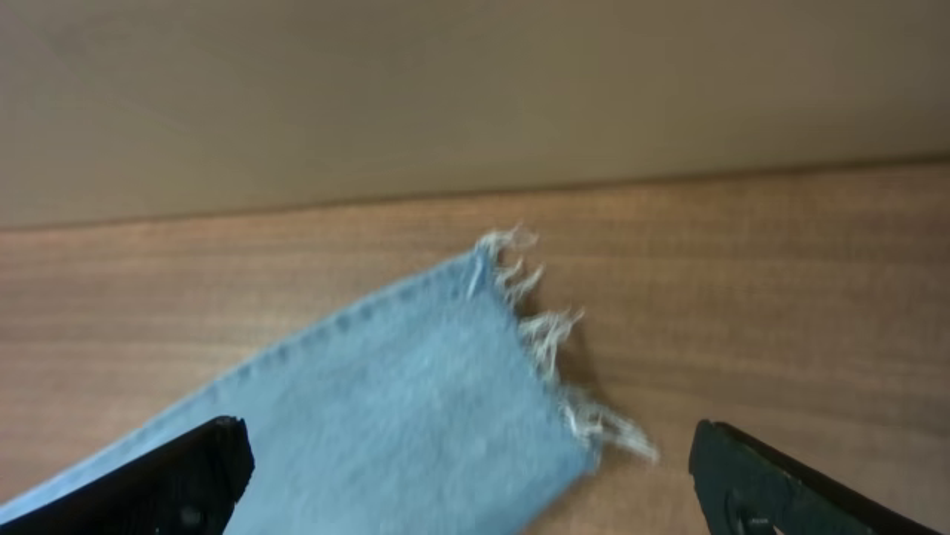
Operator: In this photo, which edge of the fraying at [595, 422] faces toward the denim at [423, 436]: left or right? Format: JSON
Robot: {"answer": "left"}
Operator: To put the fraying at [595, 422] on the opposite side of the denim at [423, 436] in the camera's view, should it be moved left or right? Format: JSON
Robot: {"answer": "left"}
